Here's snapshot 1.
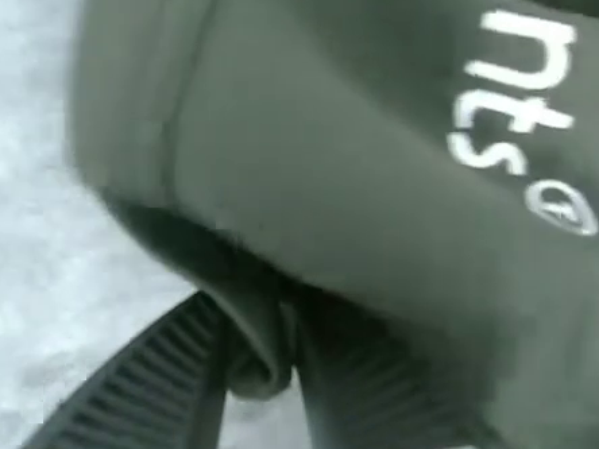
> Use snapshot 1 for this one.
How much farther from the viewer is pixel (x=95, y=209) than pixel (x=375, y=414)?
roughly 4.6 centimeters
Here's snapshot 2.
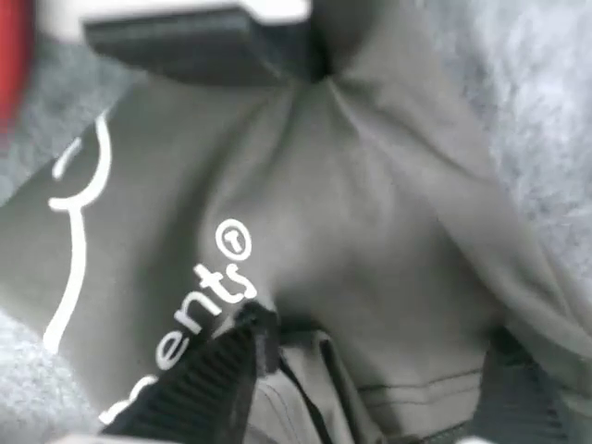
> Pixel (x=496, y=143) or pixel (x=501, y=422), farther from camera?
pixel (x=496, y=143)
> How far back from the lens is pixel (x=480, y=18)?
roughly 9.8 centimeters
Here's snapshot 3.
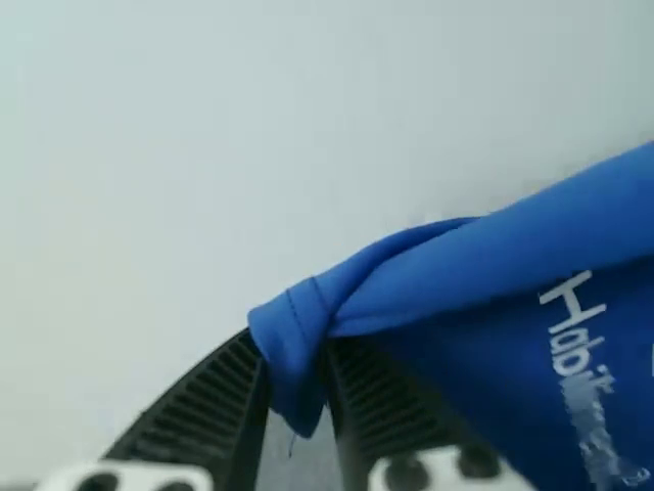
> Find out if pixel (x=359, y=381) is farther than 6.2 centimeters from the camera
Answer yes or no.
yes
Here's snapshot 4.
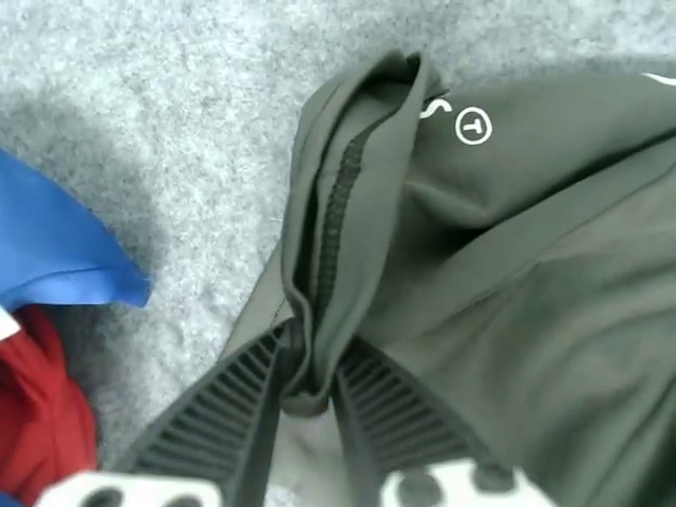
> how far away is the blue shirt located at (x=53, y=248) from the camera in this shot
roughly 14.0 centimeters
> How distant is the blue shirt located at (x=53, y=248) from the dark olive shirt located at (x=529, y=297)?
roughly 15.0 centimeters
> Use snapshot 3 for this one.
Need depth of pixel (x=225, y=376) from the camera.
roughly 10.1 centimeters
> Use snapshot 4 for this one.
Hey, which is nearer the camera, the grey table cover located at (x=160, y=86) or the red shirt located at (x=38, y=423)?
the red shirt
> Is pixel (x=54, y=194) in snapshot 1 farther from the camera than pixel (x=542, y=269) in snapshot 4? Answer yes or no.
no
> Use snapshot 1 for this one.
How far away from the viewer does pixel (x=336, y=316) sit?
roughly 12.0 centimeters
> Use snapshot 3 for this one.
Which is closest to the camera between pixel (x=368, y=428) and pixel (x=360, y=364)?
pixel (x=368, y=428)
